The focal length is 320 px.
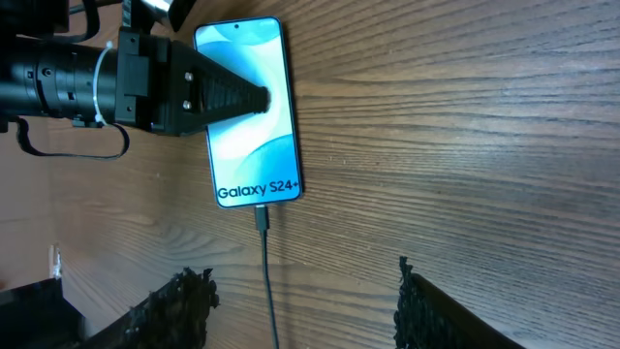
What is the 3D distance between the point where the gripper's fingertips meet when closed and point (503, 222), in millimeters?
155

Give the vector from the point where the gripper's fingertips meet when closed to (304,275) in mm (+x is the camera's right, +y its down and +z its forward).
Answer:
(-2, 60, 195)

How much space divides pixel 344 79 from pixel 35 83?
218mm

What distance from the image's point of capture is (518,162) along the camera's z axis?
7.24 inches

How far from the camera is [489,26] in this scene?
0.612 feet

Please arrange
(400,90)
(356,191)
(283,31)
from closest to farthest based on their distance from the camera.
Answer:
(400,90), (356,191), (283,31)

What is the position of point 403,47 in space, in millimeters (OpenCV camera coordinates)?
(67, -87, 217)

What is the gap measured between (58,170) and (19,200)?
107mm

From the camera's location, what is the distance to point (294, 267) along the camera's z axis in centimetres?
29.6

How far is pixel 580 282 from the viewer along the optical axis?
17.2cm

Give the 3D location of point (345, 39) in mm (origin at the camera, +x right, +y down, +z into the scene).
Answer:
(30, -104, 243)

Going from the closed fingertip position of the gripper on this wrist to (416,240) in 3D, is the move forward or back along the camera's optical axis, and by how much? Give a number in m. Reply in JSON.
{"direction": "forward", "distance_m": 0.130}

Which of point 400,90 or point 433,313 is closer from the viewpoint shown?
point 433,313

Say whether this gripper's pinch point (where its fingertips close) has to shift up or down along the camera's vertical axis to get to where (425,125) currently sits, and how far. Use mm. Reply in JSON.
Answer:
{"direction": "up", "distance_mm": 67}

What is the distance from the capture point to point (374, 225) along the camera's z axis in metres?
0.243

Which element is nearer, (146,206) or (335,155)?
(335,155)

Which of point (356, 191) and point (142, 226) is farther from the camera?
point (142, 226)

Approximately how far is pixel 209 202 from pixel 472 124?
0.925 ft

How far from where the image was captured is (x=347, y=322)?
0.266 meters

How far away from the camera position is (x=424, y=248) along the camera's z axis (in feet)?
0.727

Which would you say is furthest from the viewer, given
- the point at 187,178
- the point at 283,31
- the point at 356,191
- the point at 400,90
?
the point at 187,178

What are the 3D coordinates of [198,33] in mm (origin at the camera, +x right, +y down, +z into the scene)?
(-94, -120, 269)

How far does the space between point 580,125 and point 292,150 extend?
7.48 inches

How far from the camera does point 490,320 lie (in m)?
0.201

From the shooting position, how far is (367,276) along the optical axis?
9.88 inches

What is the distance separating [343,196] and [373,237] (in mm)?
40

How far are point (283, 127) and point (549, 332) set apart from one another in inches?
8.93
